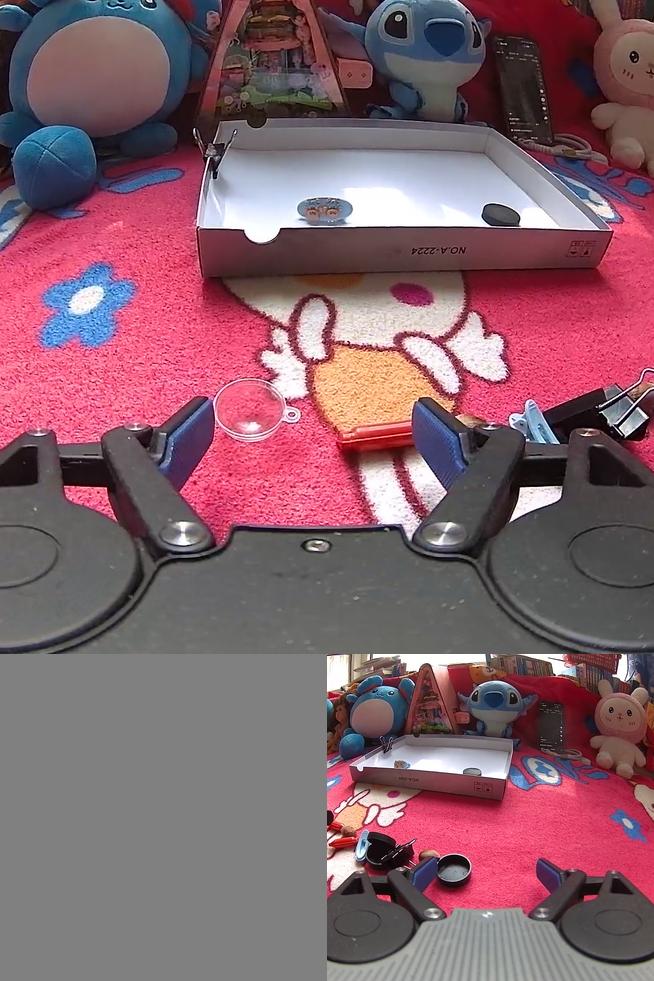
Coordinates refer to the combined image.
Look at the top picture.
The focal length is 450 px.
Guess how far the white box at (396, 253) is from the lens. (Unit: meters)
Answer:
0.271 m
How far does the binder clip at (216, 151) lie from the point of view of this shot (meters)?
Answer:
0.337 m
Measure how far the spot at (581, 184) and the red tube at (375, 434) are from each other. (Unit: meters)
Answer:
0.415 m
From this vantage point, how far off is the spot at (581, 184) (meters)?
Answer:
0.426 m
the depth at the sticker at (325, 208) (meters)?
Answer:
0.315 m
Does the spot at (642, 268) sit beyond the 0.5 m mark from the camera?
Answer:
no
